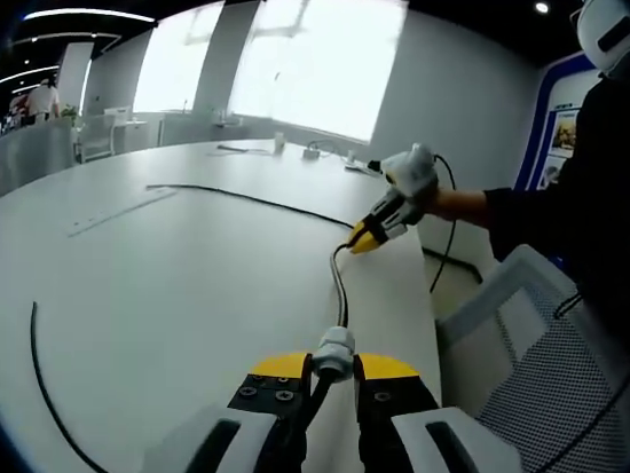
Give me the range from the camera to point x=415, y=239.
roughly 0.58 m

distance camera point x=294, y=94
roughly 2.43 m

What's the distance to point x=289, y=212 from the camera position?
roughly 0.55 m

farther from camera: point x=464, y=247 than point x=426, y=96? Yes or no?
yes

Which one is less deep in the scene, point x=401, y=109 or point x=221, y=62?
point x=401, y=109

